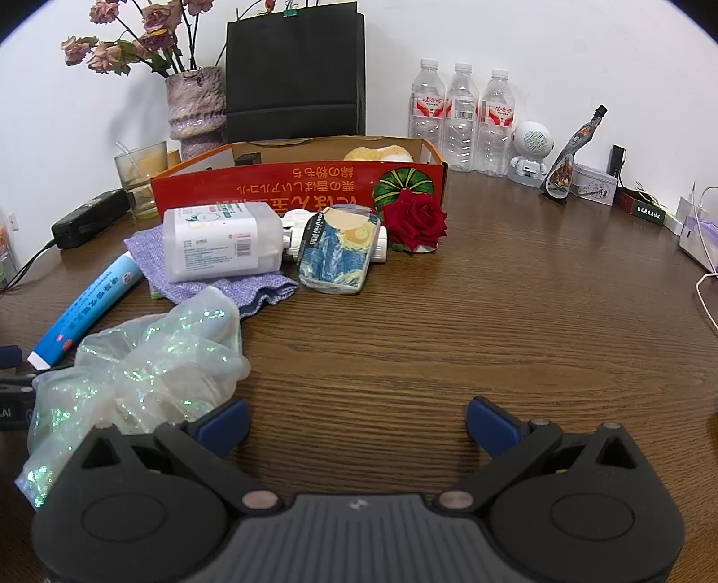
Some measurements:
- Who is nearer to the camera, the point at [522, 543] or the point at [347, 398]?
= point at [522, 543]
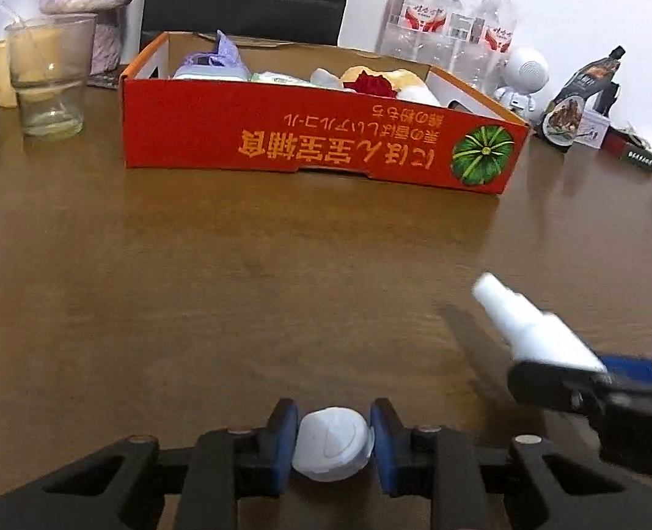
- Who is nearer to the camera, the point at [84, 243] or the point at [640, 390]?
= point at [640, 390]
